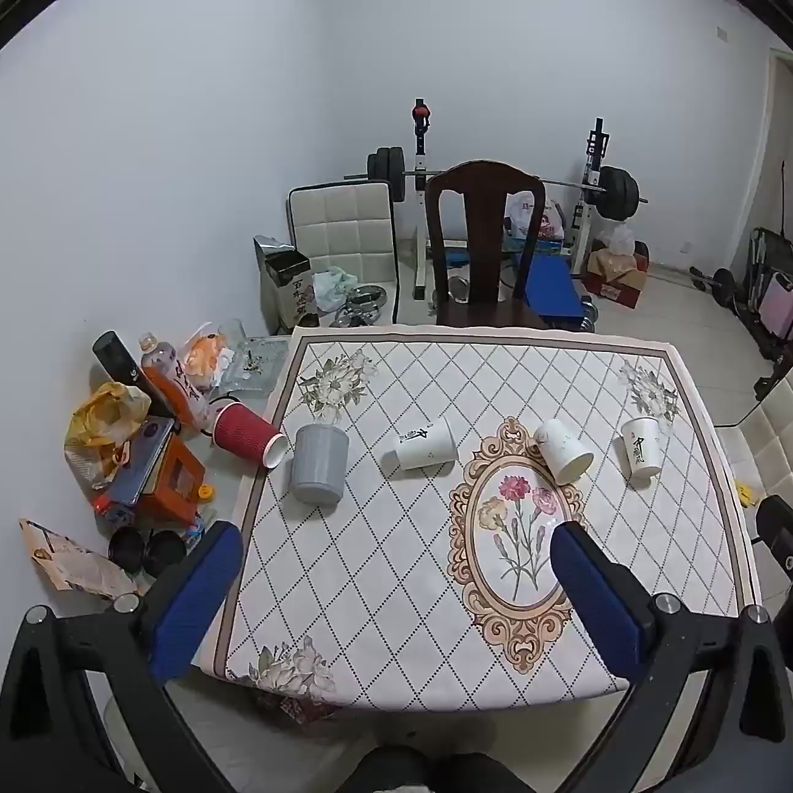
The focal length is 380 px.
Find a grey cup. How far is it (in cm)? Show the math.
Location: (318, 469)
Edges: (315, 504), (323, 424)
Apparent size = sqrt((323 - 315)^2 + (504 - 424)^2) = 80 px
True size: about 11.8 cm
Depth = focal length * true size / apparent size = 380 * 11.8 / 80 = 56.0 cm
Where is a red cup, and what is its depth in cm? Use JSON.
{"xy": [244, 433], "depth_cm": 56.8}
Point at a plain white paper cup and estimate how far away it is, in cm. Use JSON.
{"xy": [640, 433], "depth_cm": 52.2}
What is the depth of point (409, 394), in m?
0.68
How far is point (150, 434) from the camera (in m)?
0.51
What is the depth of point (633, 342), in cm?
73.3
